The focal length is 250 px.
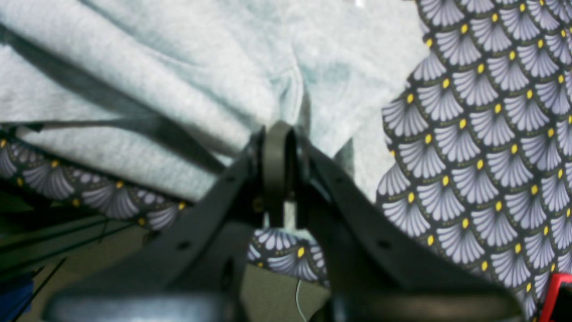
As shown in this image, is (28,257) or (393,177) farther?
(28,257)

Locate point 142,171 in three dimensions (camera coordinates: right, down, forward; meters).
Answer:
(-0.085, 0.006, 0.143)

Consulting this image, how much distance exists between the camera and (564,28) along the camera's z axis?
0.166 m

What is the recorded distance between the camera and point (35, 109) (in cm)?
13.7

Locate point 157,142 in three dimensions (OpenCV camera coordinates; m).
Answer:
(-0.077, -0.011, 0.146)

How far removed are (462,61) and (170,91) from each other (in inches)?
7.19

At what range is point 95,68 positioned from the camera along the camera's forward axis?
0.128 m

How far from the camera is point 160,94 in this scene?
0.127 meters

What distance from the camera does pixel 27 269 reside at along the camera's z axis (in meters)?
0.305

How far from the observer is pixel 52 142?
5.47 inches

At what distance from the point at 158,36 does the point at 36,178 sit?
110 mm

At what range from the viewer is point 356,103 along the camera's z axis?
136 mm

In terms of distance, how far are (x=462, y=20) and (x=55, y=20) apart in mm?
241

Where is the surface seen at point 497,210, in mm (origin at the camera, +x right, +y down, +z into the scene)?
(137, 32, 157)

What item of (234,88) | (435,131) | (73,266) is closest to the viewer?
(234,88)

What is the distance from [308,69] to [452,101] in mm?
100

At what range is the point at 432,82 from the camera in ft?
0.522

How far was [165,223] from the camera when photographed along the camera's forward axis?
0.146 m

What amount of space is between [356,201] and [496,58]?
170mm

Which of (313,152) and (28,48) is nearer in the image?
(313,152)

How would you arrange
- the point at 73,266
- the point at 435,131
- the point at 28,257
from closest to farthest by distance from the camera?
the point at 435,131, the point at 28,257, the point at 73,266

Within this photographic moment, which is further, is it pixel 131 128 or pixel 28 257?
pixel 28 257

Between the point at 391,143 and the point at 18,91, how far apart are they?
0.222m
